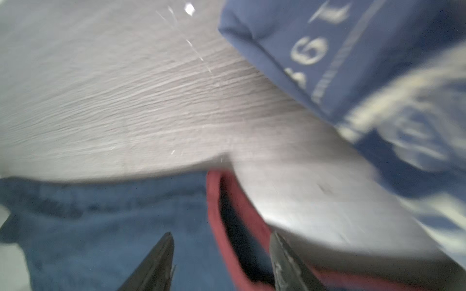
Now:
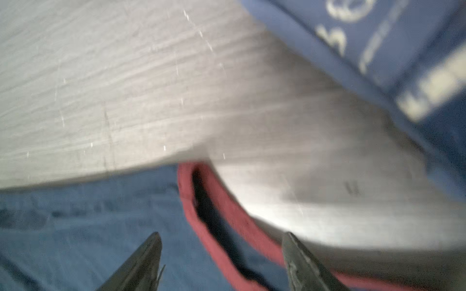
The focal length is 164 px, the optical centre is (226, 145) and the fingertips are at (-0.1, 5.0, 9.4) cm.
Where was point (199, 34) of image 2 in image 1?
[200, 58]
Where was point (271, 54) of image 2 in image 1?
[258, 76]
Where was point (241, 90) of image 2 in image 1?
[234, 105]
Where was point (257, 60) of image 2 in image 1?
[247, 80]
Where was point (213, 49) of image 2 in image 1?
[211, 70]
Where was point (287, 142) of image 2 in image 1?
[272, 150]
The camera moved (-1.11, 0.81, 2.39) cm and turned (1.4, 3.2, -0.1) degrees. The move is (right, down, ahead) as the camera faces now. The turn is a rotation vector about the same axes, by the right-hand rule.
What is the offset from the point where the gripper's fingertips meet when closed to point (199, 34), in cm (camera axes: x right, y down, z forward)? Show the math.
In image 1: (200, 58)
Lens distortion: small
With the camera's turn undone = (200, 58) rotated by (-1.4, -3.2, 0.1) degrees = (191, 62)
Shift in y = 62 - 34 = 28 px
Pixels from centre = 62 - 145 = -83 px
Depth = (focal length * move down - pixels from centre * move ahead) / shift = (164 * 0.81 - (-83) * 2.39) / 28 = (132.84 - (-198.37)) / 28 = 331.21 / 28 = 11.8 cm
Right of the camera: about -1.9 cm
Down from the camera: about -7.5 cm
Offset = (right, down, depth) - fingertips = (-1.9, -7.5, 11.8) - (-0.1, 5.0, 9.4) = (-1.8, -12.5, 2.4) cm
Between the fingers? no
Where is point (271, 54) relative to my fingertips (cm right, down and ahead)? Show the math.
In image 1: (258, 76)
Lens distortion: small
With the camera's turn undone = (258, 76) rotated by (-1.4, -3.2, 0.1) degrees = (248, 81)
Shift in y = 81 - 54 = 27 px
Pixels from centre = 81 - 145 = -64 px
Depth = (focal length * move down - pixels from centre * move ahead) / shift = (164 * 0.81 - (-64) * 2.39) / 27 = (132.84 - (-152.96)) / 27 = 285.8 / 27 = 10.6 cm
Right of the camera: about 3.0 cm
Down from the camera: about -5.5 cm
Offset = (right, down, depth) - fingertips = (3.0, -5.5, 10.6) - (-0.1, 5.0, 9.4) = (3.1, -10.5, 1.2) cm
Between the fingers? no
